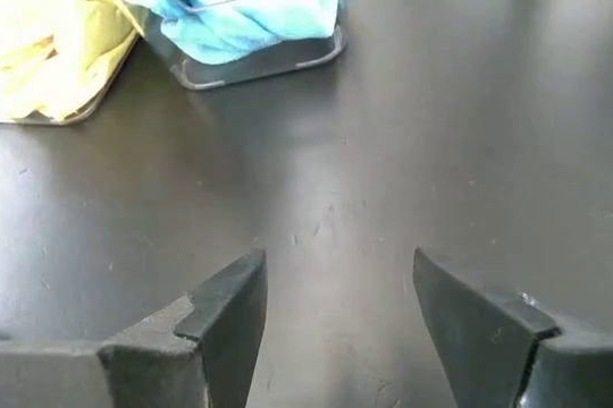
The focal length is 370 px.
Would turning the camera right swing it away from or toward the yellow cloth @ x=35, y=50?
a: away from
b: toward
a
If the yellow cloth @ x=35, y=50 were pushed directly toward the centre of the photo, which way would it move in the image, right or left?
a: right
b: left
a
